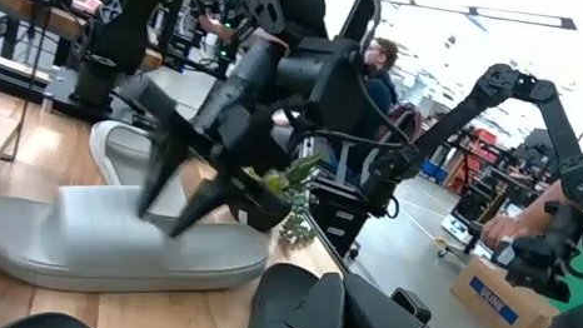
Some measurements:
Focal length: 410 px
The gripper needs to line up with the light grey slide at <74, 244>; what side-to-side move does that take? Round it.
left by 20 cm
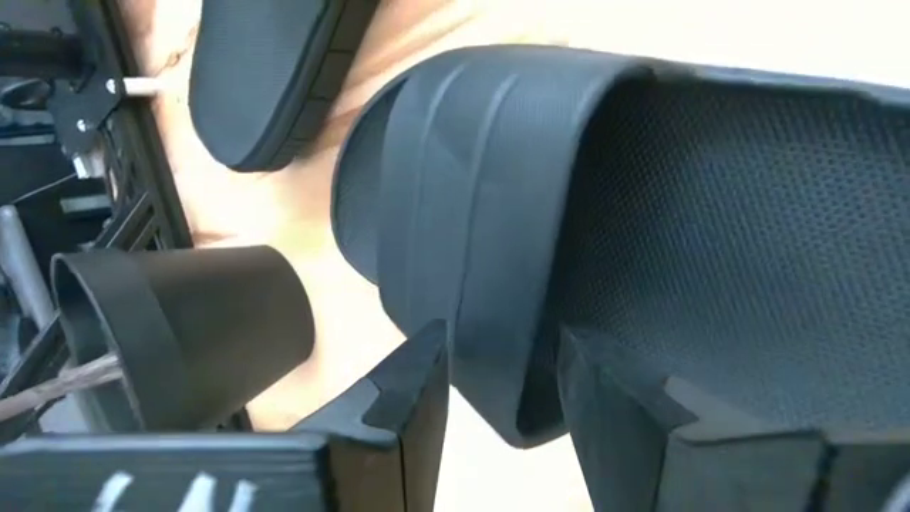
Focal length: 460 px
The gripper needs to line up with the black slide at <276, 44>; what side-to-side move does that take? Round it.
left by 9 cm
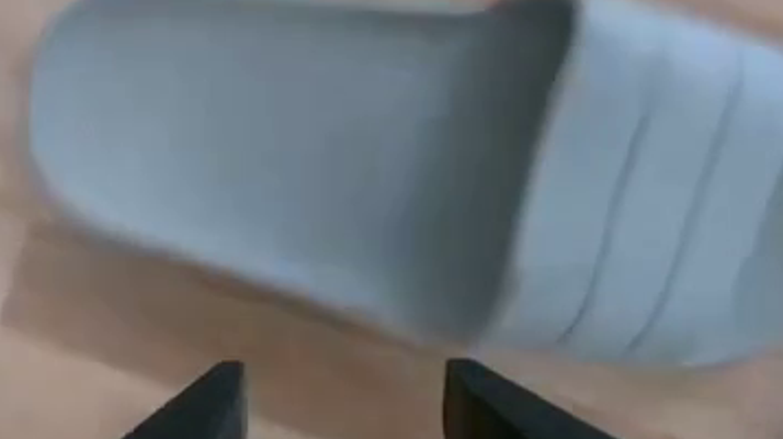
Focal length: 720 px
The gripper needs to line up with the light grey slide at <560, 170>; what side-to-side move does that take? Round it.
right by 5 cm
